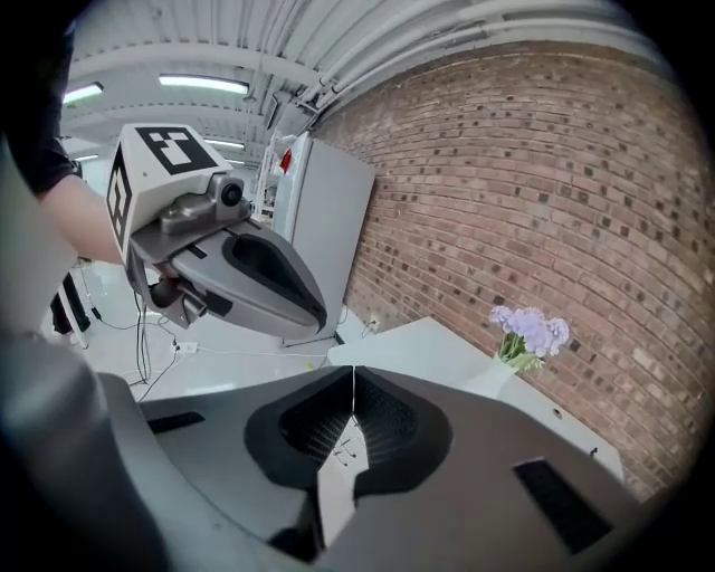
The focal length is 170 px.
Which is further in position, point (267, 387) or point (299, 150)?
point (299, 150)

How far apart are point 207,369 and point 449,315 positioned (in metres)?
1.596

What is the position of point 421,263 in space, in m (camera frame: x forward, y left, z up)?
(0.936, -0.375, 0.118)

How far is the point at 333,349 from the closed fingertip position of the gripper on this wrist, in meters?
0.420

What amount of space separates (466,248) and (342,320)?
1.184m

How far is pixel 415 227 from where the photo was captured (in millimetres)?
963

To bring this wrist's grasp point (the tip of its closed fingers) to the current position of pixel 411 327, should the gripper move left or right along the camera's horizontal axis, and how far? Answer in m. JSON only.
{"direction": "right", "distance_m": 0.252}

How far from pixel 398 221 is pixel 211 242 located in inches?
43.42

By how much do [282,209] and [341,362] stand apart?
1026 mm

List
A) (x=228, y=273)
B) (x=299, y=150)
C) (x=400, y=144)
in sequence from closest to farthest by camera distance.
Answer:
(x=228, y=273) < (x=299, y=150) < (x=400, y=144)

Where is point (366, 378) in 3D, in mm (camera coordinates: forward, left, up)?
(93, -6, -56)

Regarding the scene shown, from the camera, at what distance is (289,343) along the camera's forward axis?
4.451ft

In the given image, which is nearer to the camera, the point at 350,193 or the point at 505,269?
the point at 505,269

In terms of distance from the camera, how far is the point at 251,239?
0.124 metres

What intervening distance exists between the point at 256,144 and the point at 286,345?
6338 millimetres

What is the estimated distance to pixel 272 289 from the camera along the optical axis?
0.336 ft

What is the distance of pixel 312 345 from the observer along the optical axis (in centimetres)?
145.3

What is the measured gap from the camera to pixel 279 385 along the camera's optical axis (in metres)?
0.071

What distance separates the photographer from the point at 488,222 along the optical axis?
0.635 m

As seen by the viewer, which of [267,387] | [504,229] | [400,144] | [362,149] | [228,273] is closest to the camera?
[267,387]

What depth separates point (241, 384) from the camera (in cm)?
90.2

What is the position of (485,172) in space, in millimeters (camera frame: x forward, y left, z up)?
(609, -618, 533)

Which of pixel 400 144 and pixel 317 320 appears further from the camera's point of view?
pixel 400 144

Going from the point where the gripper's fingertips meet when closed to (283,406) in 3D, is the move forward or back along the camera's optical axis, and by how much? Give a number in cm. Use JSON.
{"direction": "back", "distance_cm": 5.2}

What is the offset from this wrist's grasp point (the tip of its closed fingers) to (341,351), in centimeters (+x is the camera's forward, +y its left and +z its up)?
(39.1, 4.0, -15.5)

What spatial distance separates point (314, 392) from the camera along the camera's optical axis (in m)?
0.071

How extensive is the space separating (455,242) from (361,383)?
0.881 m
